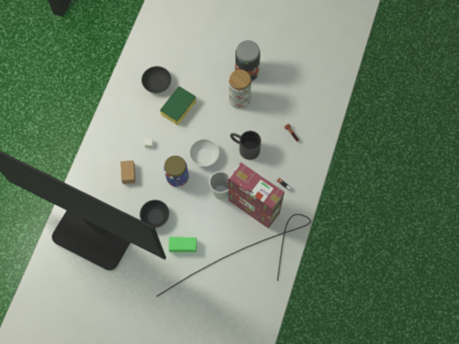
greater camera distance (the point at (428, 218), the point at (235, 175)) = The point at (428, 218)
the bowl near (156, 79) depth estimate = 222 centimeters
the mug near (248, 144) camera range = 214 centimeters
distance from the mug near (248, 144) to the jar near (239, 89) = 18 centimeters
the point at (262, 206) camera distance = 190 centimeters
distance from the bowl near (156, 79) to the box near (254, 195) = 58 centimeters
